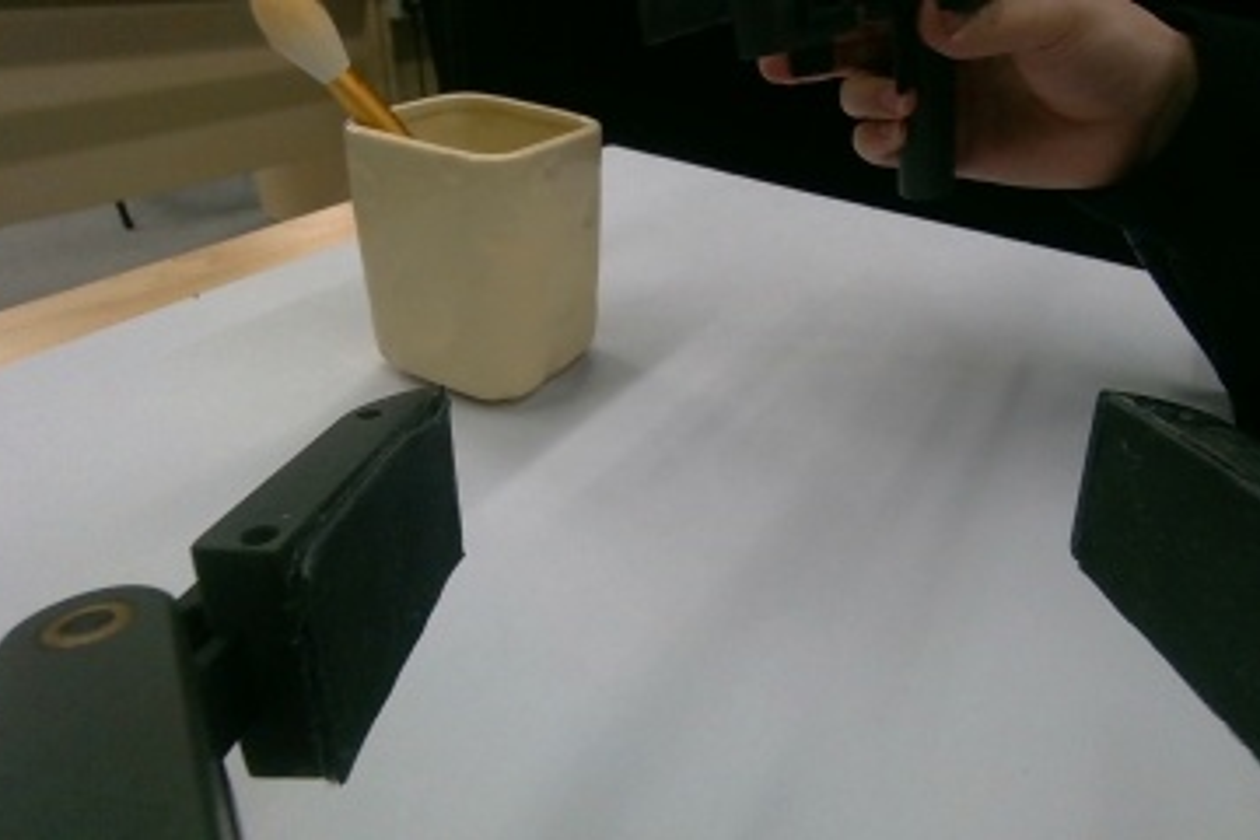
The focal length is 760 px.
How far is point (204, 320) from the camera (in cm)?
37.8
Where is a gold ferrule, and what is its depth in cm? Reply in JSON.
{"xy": [351, 89], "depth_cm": 28.7}
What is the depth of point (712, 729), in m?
0.217
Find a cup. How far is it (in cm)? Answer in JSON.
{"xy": [474, 194], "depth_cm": 27.8}
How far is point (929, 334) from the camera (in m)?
0.426
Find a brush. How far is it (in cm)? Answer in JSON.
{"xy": [299, 36], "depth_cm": 27.2}
